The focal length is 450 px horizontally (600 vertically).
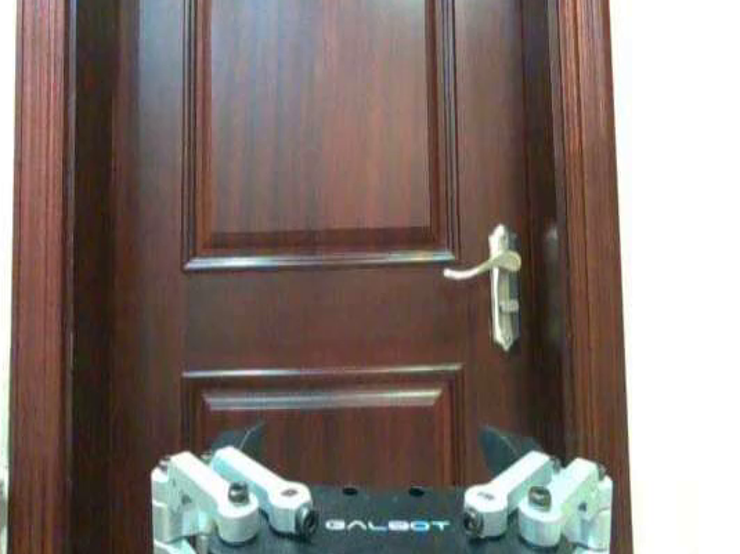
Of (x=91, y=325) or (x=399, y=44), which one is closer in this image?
(x=91, y=325)

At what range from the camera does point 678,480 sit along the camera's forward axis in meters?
0.60

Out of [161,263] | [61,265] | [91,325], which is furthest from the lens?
[161,263]

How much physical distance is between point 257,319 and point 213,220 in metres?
0.14

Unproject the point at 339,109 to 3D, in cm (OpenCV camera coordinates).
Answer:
(-4.7, -20.3, 72.0)

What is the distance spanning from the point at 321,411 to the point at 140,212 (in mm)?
373

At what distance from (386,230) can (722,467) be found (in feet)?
1.69

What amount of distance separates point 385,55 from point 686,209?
468 mm

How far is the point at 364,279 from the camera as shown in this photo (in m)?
0.70

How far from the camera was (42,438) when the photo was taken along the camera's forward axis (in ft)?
1.84

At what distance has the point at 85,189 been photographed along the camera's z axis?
24.46 inches

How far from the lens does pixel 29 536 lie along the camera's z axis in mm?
550

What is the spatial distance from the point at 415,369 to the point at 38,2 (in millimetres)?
673

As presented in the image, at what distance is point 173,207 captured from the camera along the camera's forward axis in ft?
2.29

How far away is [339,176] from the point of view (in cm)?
71.2

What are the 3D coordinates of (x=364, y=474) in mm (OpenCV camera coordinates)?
(-7, 227, 678)

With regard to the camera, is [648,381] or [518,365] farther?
[518,365]

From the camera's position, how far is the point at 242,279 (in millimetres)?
695

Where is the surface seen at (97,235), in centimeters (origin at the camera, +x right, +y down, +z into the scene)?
(-40.4, -4.7, 64.4)

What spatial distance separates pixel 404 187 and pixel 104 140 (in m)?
0.47

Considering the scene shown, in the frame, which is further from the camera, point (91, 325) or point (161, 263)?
point (161, 263)

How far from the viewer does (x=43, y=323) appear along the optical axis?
1.874 ft

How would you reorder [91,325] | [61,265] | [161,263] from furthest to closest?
[161,263] → [91,325] → [61,265]
